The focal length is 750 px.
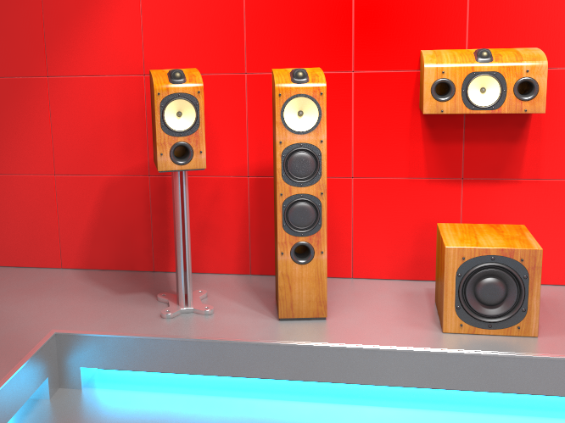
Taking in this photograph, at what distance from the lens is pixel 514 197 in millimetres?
3538

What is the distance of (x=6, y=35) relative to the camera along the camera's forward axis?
3.60m

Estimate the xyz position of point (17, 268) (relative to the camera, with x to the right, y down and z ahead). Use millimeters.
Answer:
(-1396, 301, 3891)

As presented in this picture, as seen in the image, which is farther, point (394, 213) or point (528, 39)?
point (394, 213)

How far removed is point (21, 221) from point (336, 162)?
1.66 m

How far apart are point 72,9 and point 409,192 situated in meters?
1.84

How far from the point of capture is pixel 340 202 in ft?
11.9

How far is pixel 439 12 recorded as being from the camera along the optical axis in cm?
336

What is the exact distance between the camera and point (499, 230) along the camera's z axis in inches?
127

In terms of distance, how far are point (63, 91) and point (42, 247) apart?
2.74 ft

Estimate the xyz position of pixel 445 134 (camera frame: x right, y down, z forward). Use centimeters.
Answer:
(74, -36, 350)

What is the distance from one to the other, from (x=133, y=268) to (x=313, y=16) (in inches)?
60.9

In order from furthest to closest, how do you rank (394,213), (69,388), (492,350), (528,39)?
(394,213), (528,39), (69,388), (492,350)

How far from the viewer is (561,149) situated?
3.46m

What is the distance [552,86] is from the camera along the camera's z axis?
11.1 ft

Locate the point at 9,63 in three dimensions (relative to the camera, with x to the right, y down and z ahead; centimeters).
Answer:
(-136, -74, 363)

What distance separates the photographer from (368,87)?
11.4ft

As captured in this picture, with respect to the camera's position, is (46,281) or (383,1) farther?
(46,281)

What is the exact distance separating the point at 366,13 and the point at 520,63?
0.70 meters

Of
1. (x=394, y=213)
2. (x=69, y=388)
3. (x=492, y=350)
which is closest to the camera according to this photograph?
(x=492, y=350)

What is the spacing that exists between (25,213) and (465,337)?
88.2 inches

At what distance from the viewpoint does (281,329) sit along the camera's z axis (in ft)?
10.2

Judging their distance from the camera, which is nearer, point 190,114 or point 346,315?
point 190,114
